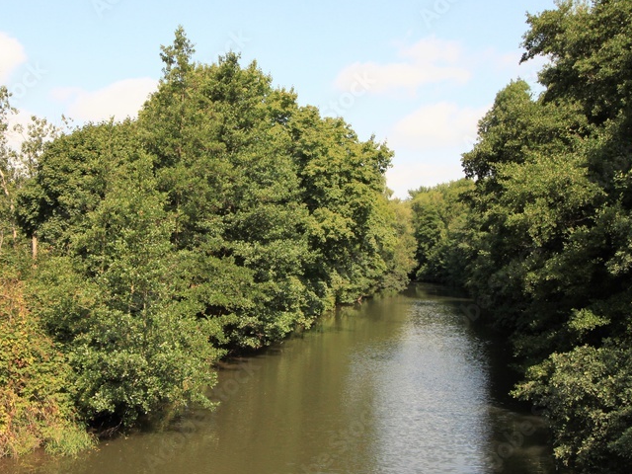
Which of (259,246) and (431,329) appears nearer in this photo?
(259,246)

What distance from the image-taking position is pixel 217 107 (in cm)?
2739

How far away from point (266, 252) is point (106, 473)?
13083 mm

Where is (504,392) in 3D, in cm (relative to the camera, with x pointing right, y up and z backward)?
(749, -628, -2509)

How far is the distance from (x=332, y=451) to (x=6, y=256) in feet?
44.1

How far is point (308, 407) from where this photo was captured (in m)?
21.8

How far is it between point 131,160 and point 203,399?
1171cm

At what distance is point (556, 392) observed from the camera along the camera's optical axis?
13697mm

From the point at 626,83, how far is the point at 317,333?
2593 centimetres

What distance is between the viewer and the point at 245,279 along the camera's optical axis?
24.7 meters

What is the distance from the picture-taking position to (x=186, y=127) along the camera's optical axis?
2490 centimetres

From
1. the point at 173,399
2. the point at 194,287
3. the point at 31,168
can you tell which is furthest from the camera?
the point at 31,168

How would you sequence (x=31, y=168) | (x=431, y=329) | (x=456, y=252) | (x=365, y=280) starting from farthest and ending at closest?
(x=456, y=252) → (x=365, y=280) → (x=431, y=329) → (x=31, y=168)

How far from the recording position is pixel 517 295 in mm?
27646

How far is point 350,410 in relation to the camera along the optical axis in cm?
2167

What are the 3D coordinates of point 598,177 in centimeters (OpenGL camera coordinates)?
(805, 169, -1843)

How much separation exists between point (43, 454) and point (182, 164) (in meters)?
12.8

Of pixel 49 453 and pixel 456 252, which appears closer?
pixel 49 453

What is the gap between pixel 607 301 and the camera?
17.1 metres

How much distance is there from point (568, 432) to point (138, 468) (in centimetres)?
1026

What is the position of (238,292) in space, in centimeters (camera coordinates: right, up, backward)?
(-323, -231, -2471)

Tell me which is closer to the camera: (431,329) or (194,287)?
(194,287)

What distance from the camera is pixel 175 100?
25379mm
